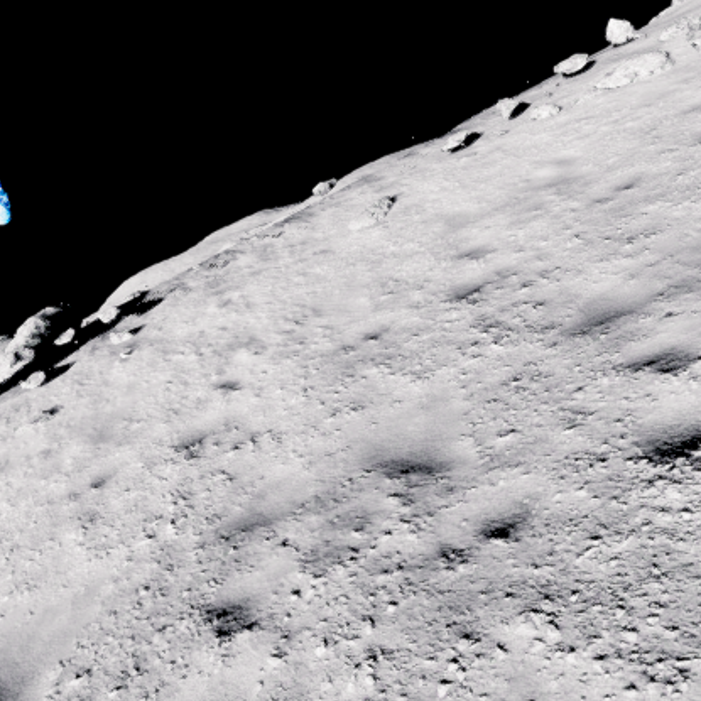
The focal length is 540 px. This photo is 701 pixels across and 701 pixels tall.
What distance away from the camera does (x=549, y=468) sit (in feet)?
12.8

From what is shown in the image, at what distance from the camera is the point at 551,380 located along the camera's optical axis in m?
4.89

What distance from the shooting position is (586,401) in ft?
14.3

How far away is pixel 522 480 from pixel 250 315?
275 inches

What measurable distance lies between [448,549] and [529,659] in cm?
109

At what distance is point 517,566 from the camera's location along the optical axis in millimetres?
3270

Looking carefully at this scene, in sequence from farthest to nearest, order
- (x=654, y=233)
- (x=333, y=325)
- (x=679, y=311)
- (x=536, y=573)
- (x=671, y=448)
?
1. (x=333, y=325)
2. (x=654, y=233)
3. (x=679, y=311)
4. (x=671, y=448)
5. (x=536, y=573)

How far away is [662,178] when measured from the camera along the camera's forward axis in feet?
23.3

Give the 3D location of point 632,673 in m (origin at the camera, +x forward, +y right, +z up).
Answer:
(2.35, 1.39, -1.59)

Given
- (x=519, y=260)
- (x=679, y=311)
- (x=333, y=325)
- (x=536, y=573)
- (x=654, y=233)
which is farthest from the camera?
(x=333, y=325)

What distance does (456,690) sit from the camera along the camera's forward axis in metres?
2.77

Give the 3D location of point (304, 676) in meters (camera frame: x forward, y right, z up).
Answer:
(3.40, -0.29, -2.13)

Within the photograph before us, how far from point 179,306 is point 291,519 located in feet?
26.8

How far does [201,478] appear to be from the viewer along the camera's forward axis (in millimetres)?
6555

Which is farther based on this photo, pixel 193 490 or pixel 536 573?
pixel 193 490

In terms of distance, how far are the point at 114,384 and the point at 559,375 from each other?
793 cm

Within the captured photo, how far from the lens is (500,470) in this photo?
419 centimetres

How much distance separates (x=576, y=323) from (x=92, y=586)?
5817mm

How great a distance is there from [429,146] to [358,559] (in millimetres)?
12655

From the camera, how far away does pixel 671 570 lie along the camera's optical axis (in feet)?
8.86

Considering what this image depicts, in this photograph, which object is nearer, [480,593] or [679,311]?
[480,593]

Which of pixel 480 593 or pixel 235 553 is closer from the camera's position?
pixel 480 593

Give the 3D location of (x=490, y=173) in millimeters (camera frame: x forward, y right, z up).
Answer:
(10328, 2705, 3308)
